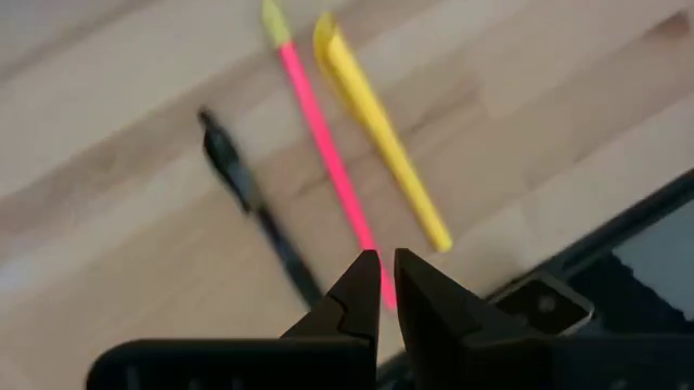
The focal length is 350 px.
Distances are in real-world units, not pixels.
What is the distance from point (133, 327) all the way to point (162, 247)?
48mm

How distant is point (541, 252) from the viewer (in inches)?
8.59

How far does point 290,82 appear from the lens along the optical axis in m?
0.182

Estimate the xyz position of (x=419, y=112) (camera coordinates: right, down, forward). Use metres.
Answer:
(0.038, -0.048, 0.193)

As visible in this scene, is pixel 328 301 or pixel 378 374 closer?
pixel 328 301

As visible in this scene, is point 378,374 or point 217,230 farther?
point 378,374

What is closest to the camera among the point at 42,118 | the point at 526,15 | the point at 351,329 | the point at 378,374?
the point at 351,329

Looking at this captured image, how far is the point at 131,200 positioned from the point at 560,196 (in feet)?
0.800

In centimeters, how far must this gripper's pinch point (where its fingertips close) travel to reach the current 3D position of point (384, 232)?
9.2

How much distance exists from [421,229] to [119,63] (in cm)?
17.8

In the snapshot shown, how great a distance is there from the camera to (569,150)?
0.689 ft

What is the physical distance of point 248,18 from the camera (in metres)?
0.174

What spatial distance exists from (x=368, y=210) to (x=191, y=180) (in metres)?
0.096

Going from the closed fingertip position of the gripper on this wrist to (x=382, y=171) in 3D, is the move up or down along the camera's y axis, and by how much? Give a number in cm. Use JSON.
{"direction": "up", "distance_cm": 3.4}

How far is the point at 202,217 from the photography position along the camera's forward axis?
0.186 metres

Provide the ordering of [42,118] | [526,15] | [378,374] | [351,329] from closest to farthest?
[351,329] → [42,118] → [526,15] → [378,374]

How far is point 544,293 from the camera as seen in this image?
0.648 feet

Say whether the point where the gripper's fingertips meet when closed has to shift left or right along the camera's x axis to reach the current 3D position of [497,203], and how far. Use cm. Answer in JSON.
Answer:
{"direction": "right", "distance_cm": 7.8}

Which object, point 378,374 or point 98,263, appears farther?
point 378,374

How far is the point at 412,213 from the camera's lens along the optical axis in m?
0.202

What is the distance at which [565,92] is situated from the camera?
0.669 ft

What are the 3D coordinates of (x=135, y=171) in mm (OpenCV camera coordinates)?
(-110, -14, 178)

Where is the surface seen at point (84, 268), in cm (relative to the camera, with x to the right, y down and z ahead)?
(-13.9, 3.7, 18.2)

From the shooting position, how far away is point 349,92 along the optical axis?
0.594ft

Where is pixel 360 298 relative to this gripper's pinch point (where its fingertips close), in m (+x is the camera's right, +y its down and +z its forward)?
(-0.008, 0.002, -0.037)

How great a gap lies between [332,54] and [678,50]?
0.210m

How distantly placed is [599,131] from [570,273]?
3.54 inches
